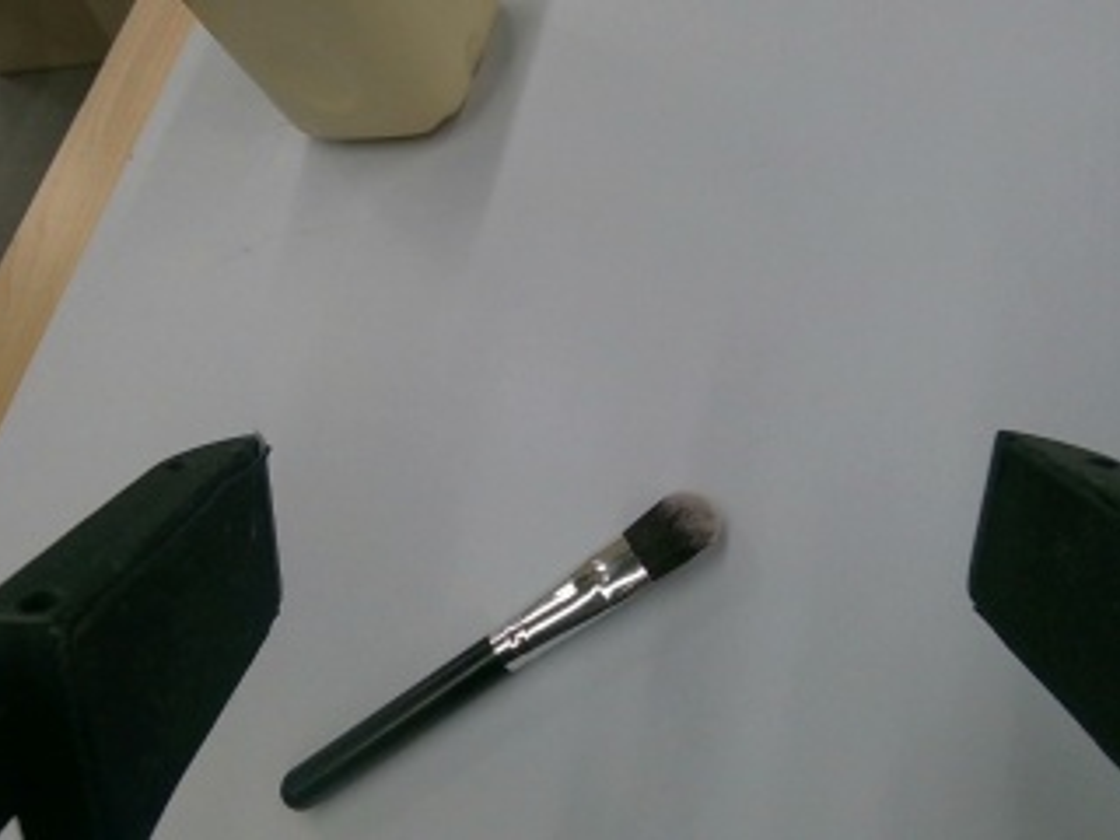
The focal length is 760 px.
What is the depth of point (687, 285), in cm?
23.4
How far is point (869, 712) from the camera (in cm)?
17.6
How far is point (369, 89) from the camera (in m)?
0.271
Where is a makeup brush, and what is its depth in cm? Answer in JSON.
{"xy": [677, 530], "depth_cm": 20.0}
